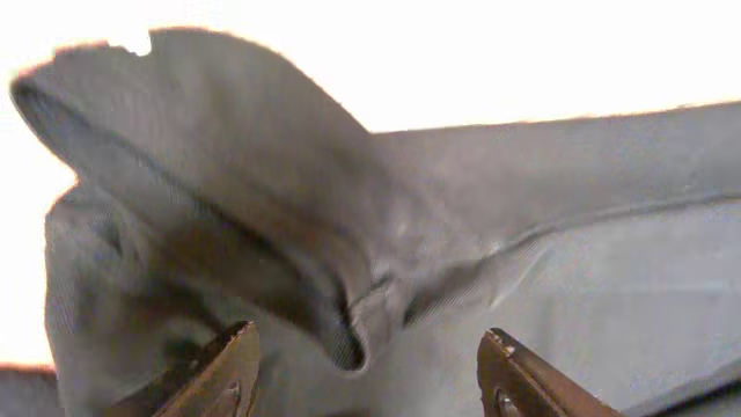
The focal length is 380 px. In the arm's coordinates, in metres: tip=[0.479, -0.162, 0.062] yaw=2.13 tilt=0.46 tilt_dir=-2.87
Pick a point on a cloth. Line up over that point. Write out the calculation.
Cloth: pixel (347, 312)
Going straight down, the gripper lands at: (349, 288)
Error right in the image ≈ -0.001 m
Error up in the image ≈ -0.010 m
Image right, in the arm's axes = (cos(yaw), sin(yaw)) = (cos(2.13), sin(2.13)) = (-0.531, 0.848)
Image up, in the arm's axes = (-sin(yaw), cos(yaw)) = (-0.848, -0.531)
Move = error right × image right + error up × image up = -0.001 × (-0.531, 0.848) + (-0.010) × (-0.848, -0.531) = (0.009, 0.004) m
Goal = tip + move = (0.479, -0.162) + (0.009, 0.004) = (0.488, -0.158) m
Distance to move = √(0.009² + 0.004²) = 0.010 m
Lined up before moving (within 0.02 m)? 0.010 < 0.02, so yes
